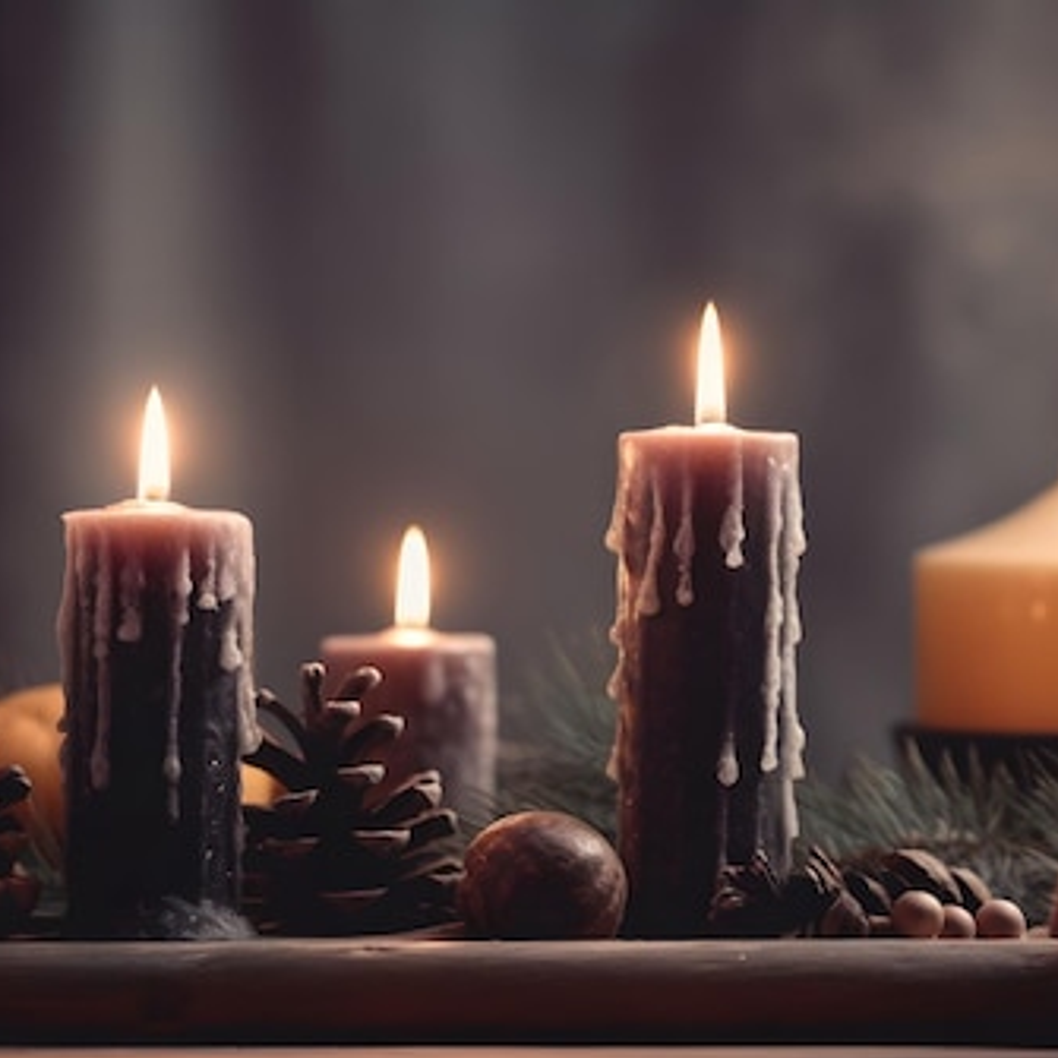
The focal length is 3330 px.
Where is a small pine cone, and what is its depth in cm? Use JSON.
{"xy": [345, 825], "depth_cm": 99.4}
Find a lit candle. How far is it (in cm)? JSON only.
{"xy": [705, 652], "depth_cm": 96.4}
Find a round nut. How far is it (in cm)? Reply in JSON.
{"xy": [541, 879], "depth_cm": 93.6}
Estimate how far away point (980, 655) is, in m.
1.177
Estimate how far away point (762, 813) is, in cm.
96.5
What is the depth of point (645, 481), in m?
0.971
